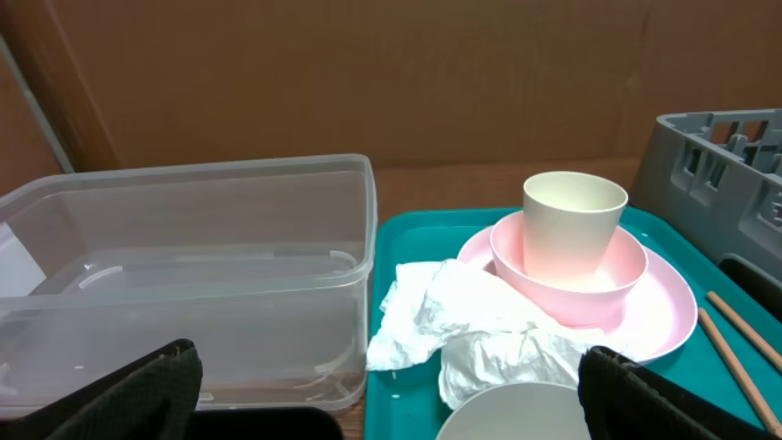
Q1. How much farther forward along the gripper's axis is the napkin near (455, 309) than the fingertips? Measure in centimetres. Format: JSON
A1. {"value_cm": 15.1}

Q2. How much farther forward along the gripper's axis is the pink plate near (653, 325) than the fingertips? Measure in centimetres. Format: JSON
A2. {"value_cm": 16.1}

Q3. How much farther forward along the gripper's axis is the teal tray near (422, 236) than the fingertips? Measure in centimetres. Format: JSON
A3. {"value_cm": 31.3}

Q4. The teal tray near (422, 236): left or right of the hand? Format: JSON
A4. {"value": "right"}

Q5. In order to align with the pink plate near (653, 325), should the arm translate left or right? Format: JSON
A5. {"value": "right"}

